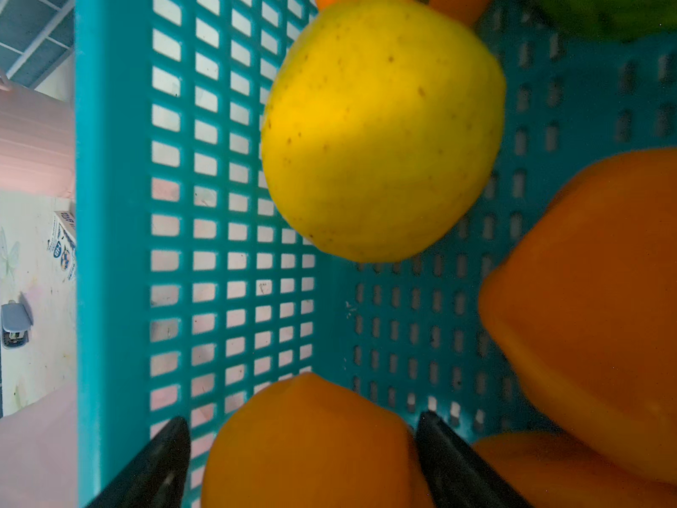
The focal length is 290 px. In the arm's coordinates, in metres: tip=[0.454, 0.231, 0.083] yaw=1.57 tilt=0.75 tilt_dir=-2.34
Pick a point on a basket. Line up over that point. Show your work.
Basket: pixel (115, 220)
Going straight down, the gripper lands at: (363, 374)
Gap right in the image ≈ -0.034 m
Gap up in the image ≈ 0.062 m
Image right, in the arm's axes = (cos(yaw), sin(yaw)) = (cos(1.57), sin(1.57)) = (0.001, 1.000)
Image up, in the arm's axes = (-sin(yaw), cos(yaw)) = (-1.000, 0.001)
Move = gap right × image right + gap up × image up = -0.034 × (0.001, 1.000) + 0.062 × (-1.000, 0.001) = (-0.062, -0.034) m
Goal = tip + move = (0.454, 0.231) + (-0.062, -0.034) = (0.392, 0.197) m
Distance to move = √((-0.062)² + (-0.034)²) = 0.071 m
Already lined up (within 0.02 m)? 0.071 ≥ 0.02, so no
